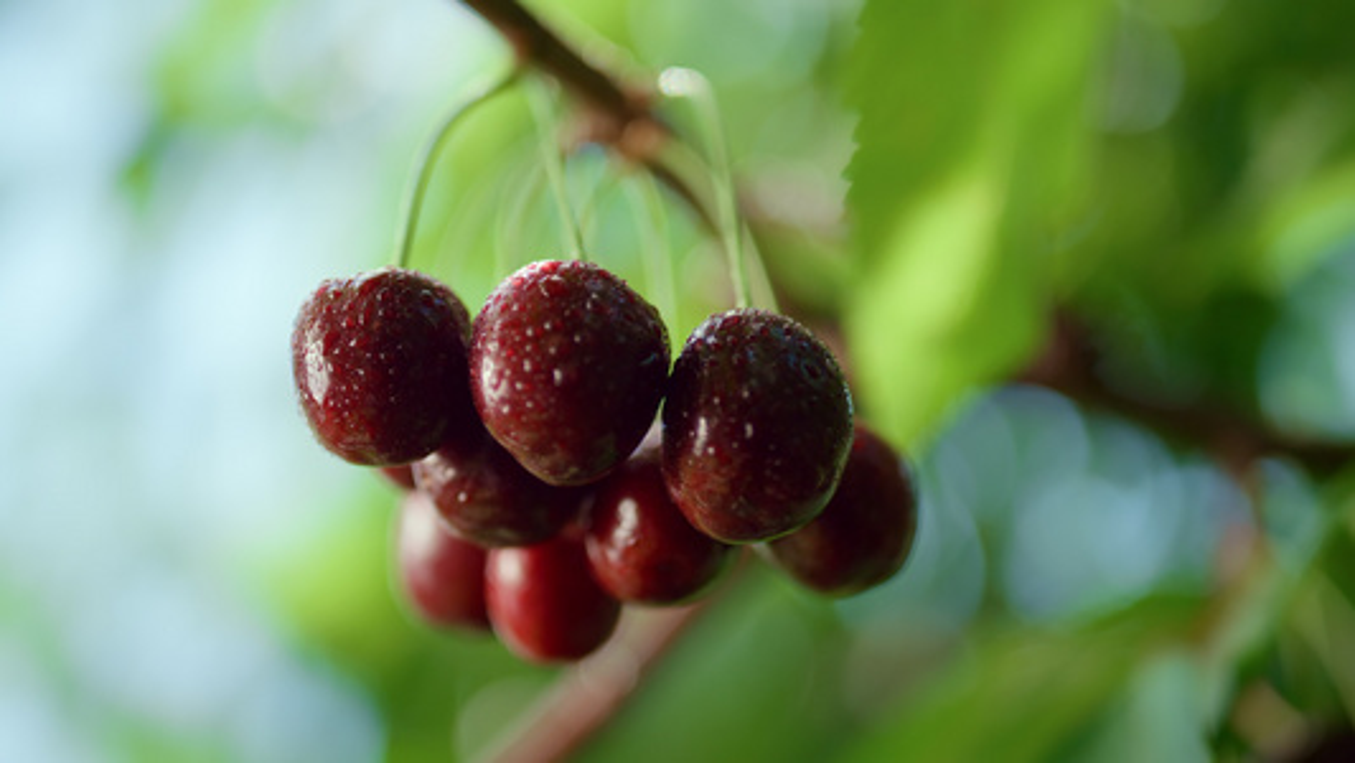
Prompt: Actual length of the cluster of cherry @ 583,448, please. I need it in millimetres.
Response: about 68 mm

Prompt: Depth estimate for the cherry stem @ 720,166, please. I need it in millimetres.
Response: about 241 mm

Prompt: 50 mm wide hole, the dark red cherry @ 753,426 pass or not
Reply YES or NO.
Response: YES

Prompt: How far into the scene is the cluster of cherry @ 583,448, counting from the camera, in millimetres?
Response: about 206 mm

